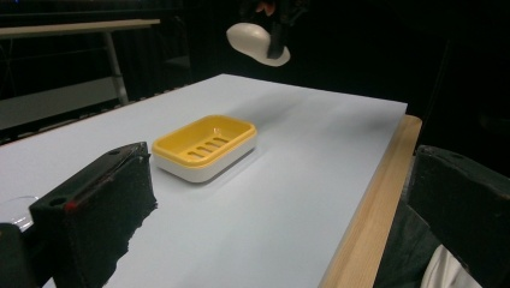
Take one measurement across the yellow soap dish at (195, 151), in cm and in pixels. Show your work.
True size ≈ 13.5 cm
Edges: (163, 168), (254, 126)
Size in pixels = √((254 - 163)² + (168 - 126)²) = 100 px
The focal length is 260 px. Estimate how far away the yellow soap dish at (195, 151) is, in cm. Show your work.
Depth = focal length · true size / size in pixels = 260 · 13.5 / 100 = 35.1 cm
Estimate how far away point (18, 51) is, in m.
1.30
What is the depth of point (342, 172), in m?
0.33
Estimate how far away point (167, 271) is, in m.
0.21
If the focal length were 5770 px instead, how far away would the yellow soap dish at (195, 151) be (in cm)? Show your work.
Depth = focal length · true size / size in pixels = 5770 · 13.5 / 100 = 779.0 cm
